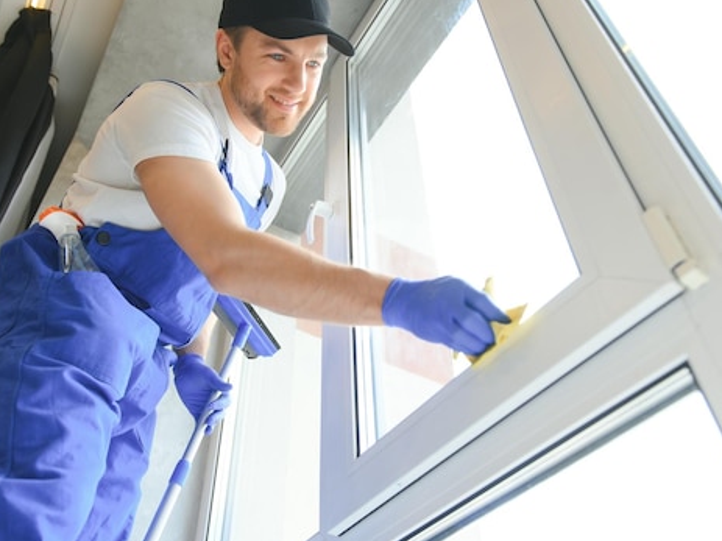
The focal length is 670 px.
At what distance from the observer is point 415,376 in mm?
1309

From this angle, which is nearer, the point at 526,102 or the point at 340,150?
the point at 526,102

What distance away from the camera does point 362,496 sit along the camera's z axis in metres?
1.13

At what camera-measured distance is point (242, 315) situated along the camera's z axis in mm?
1668

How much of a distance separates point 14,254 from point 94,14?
63.5 inches

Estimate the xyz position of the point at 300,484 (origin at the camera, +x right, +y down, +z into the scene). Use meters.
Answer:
(-0.16, 0.55, 1.71)

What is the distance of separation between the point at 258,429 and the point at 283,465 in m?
0.24

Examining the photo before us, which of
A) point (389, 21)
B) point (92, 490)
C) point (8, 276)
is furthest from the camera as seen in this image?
point (389, 21)

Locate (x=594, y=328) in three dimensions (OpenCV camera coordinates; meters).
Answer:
(0.28, 0.07, 0.80)

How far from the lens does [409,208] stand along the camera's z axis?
1.60 metres

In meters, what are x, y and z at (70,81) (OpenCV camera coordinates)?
(-1.19, -0.77, 2.74)

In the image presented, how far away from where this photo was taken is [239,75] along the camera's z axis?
5.03 ft

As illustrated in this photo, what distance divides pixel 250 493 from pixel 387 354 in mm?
786

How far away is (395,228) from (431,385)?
505 mm

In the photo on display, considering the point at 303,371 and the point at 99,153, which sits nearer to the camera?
the point at 99,153

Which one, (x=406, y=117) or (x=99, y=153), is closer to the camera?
(x=99, y=153)

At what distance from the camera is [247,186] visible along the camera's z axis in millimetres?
1556

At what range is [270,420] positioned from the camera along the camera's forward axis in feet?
6.70

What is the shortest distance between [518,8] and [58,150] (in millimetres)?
2325

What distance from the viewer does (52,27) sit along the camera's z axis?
2578 millimetres

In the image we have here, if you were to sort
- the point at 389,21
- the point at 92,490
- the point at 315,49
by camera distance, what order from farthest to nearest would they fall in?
1. the point at 389,21
2. the point at 315,49
3. the point at 92,490

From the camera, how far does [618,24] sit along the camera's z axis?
3.40 feet

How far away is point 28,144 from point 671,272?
2263mm
